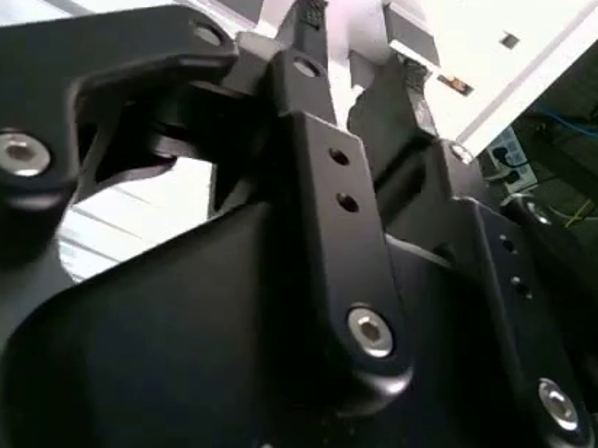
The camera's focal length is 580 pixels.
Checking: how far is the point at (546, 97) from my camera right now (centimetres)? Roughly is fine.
around 127 cm
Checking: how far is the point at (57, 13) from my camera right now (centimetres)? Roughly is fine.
around 32 cm
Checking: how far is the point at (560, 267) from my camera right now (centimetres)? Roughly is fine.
around 11 cm
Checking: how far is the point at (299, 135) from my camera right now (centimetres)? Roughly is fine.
around 9 cm
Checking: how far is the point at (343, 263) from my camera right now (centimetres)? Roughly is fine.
around 8 cm
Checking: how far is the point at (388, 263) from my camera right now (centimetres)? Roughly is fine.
around 8 cm
